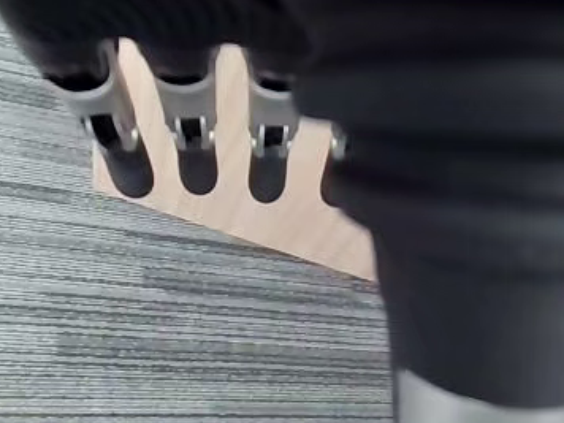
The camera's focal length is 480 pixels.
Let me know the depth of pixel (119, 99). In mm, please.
approx. 125 mm

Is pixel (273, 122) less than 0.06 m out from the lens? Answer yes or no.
no

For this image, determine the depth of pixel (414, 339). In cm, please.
approx. 5.9 cm

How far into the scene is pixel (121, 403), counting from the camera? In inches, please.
approx. 16.1 in

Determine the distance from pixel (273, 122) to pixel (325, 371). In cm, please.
approx. 40.6 cm

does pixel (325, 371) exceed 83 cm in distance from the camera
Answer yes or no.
no

